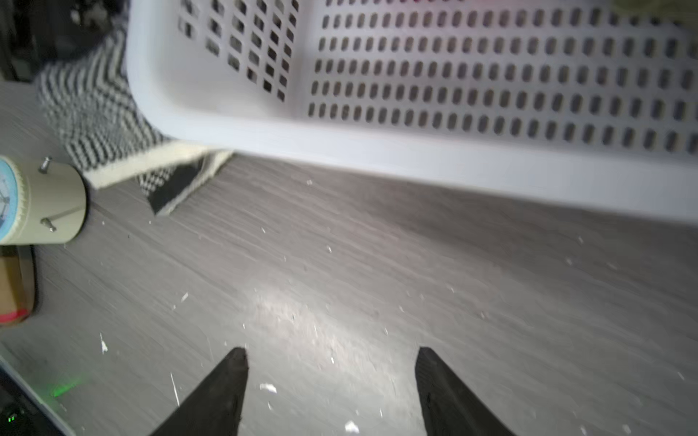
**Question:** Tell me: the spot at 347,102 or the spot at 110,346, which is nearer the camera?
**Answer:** The spot at 347,102

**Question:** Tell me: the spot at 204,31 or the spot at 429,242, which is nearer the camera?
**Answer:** The spot at 204,31

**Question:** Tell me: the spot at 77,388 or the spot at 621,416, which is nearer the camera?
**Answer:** The spot at 621,416

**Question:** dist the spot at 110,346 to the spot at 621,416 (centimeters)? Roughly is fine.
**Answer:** Roughly 45 cm

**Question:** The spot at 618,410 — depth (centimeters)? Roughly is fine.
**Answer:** Roughly 15 cm

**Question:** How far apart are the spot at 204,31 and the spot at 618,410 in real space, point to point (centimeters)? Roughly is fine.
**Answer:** Roughly 31 cm

